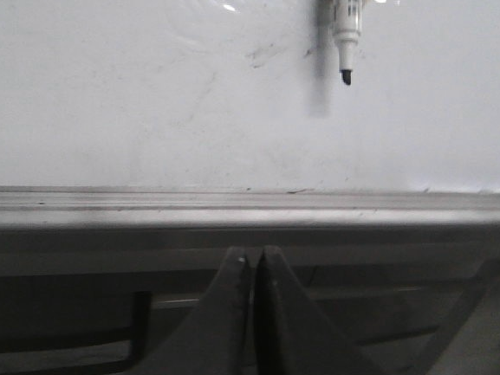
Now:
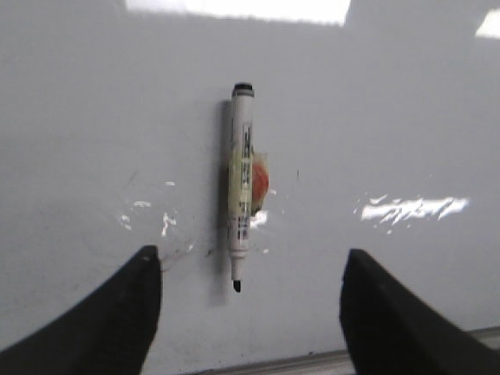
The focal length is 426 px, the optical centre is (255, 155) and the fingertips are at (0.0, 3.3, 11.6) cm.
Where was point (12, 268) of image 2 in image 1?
[89, 36]
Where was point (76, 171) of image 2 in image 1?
out of view
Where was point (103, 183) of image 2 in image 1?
out of view
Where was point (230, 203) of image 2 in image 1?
out of view
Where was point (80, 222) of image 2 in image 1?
out of view
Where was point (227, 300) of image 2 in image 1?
[329, 111]
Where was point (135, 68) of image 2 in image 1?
out of view
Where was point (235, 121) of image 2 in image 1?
out of view
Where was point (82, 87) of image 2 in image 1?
out of view
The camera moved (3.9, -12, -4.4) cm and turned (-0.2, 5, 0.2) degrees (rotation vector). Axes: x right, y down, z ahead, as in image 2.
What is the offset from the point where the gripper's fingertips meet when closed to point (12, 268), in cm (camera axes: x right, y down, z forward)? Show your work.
Match in image 1: (89, 36)
Lens distortion: small
Corrected for the turn = (89, 36) rotated by (0.2, -5, -0.2) degrees = (44, 30)
Shift in y = 30 - 268 = -238 px
Pixels from centre = 30 - 155 = -125 px
Depth = (focal length * move down - pixels from centre * move ahead) / shift = (426 * (-12) - (-125) * (-4.4)) / (-238) = (-5112 - 550) / (-238) = -5662 / (-238) = 23.8 cm
Right of the camera: about -13.4 cm
Down from the camera: about 6.2 cm
Offset = (right, down, depth) - fingertips = (-13.4, 6.2, 23.8) - (0.0, 3.3, 11.6) = (-13.4, 2.9, 12.2) cm
Between the fingers? no
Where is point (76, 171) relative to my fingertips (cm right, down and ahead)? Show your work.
Match in image 1: out of view, so can't triangulate
Depth by eye: about 25.5 cm
Right of the camera = (x - centre x) * depth / focal length = (76 - 255) * 25.5 / 426 = -10.7 cm
Down from the camera = (y - centre y) * depth / focal length = (171 - 155) * 25.5 / 426 = 1.0 cm
Offset = (right, down, depth) - fingertips = (-10.7, 1.0, 25.5) - (0.0, 3.3, 11.6) = (-10.7, -2.3, 13.9) cm
Between the fingers? no
